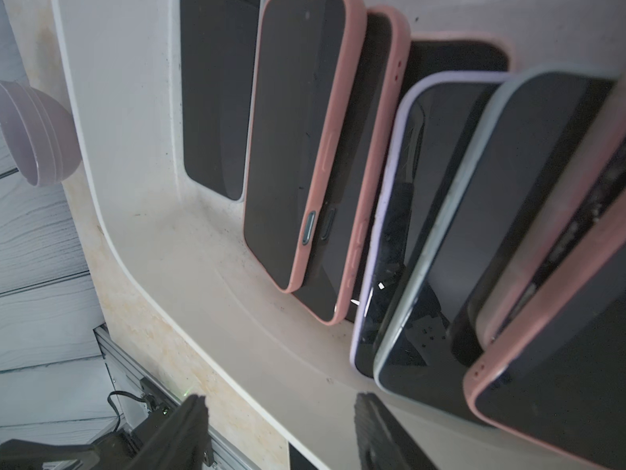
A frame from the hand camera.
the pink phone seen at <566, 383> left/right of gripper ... Right
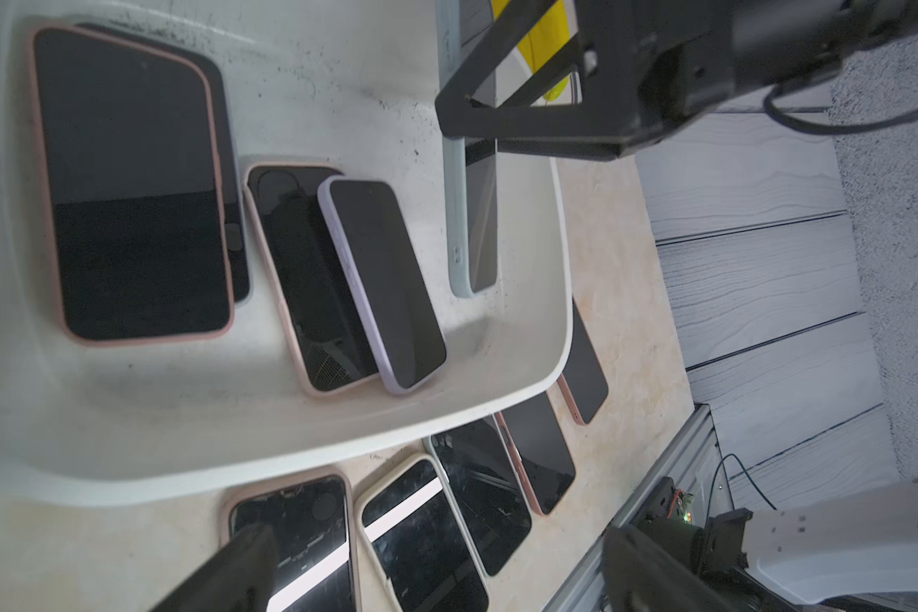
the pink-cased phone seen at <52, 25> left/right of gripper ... Left
